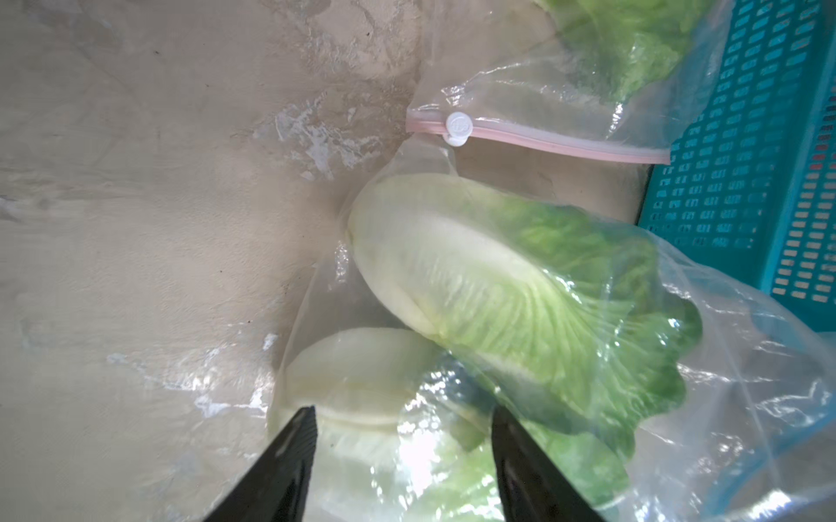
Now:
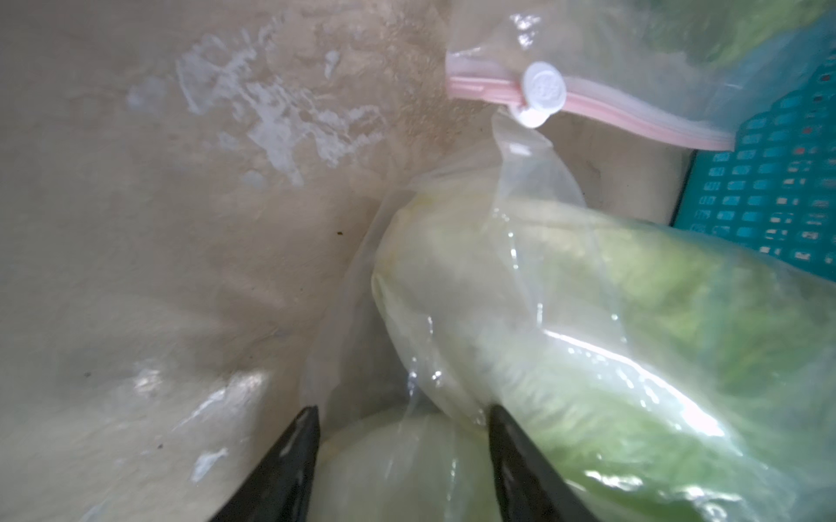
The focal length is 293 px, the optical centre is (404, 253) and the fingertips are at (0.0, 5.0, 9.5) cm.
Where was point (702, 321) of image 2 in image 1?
[542, 236]
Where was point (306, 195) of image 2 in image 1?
[335, 185]
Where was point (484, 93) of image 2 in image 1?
[427, 129]
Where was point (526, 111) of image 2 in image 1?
[450, 138]
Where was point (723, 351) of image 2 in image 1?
[559, 254]
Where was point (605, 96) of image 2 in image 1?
[510, 128]
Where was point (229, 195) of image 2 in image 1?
[294, 183]
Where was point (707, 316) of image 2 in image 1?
[544, 234]
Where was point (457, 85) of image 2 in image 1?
[411, 124]
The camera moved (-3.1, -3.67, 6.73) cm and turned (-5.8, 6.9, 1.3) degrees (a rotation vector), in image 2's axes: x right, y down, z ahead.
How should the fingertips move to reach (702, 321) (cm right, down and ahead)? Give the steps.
Same point in image 1: (542, 236)
Lens distortion: small
With the camera's turn undone = (542, 236) rotated by (5.8, -6.9, -1.3) degrees = (502, 205)
Parallax in x = 502 − 702 = -200 px
Pixels from centre = 502 − 404 = 98 px
Depth = (focal length × move right − pixels from centre × move ahead) / parallax = (293 × (-3.1) − 98 × 6.73) / (-200) = (-908.3 − 659.54) / (-200) = -1567.84 / (-200) = 7.8 cm
Right of the camera = (x − centre x) × depth / focal length = (702 − 404) × 7.8 / 293 = 7.9 cm
Down from the camera = (y − centre y) × depth / focal length = (321 − 253) × 7.8 / 293 = 1.8 cm
From the fingertips = (right, down, depth) − fingertips = (7.9, 1.8, 7.8) − (0.0, 5.0, 9.5) = (7.9, -3.2, -1.7) cm
Between the fingers? no
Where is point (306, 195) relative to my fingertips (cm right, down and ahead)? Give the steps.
Same point in image 1: (335, 185)
Lens distortion: small, but non-square pixels can throw off triangulation
Estimated depth ≈ 10.3 cm
Right of the camera = (x − centre x) × depth / focal length = (306 − 404) × 10.3 / 293 = -3.4 cm
Down from the camera = (y − centre y) × depth / focal length = (195 − 253) × 10.3 / 293 = -2.0 cm
From the fingertips = (right, down, depth) − fingertips = (-3.4, -2.0, 10.3) − (0.0, 5.0, 9.5) = (-3.4, -7.0, 0.8) cm
Between the fingers? no
